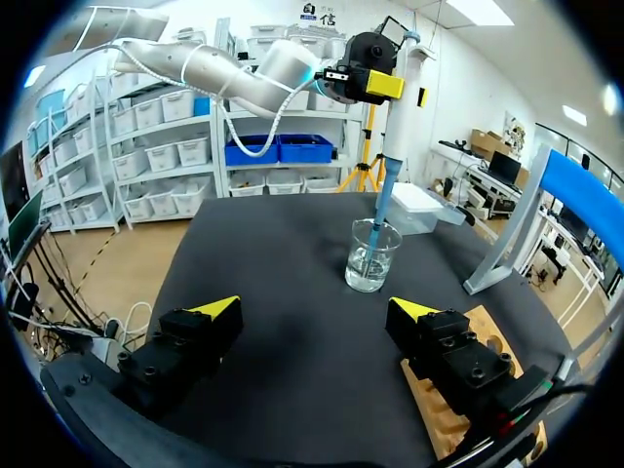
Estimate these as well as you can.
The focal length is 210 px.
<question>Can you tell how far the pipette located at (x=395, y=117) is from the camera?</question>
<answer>It's about 0.17 m away.</answer>
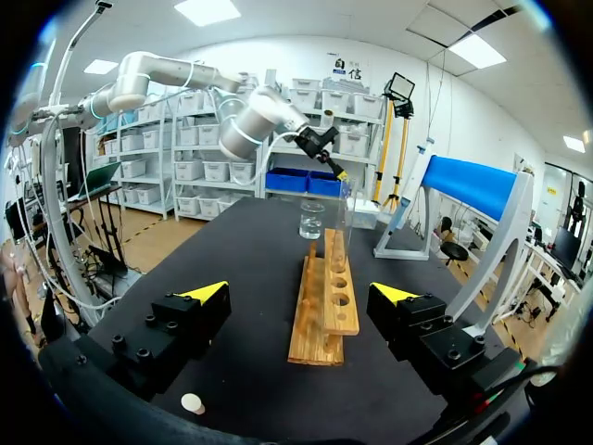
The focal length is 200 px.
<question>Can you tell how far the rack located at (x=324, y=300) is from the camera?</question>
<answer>It's about 0.20 m away.</answer>
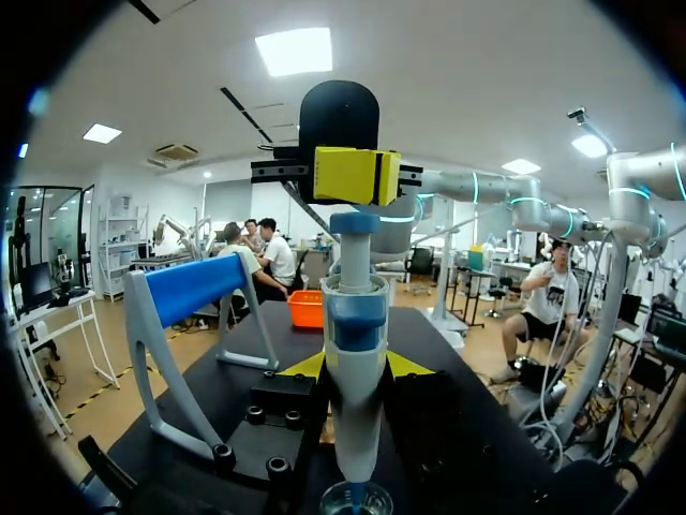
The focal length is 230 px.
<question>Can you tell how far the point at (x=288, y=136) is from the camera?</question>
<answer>It's about 3.10 m away.</answer>
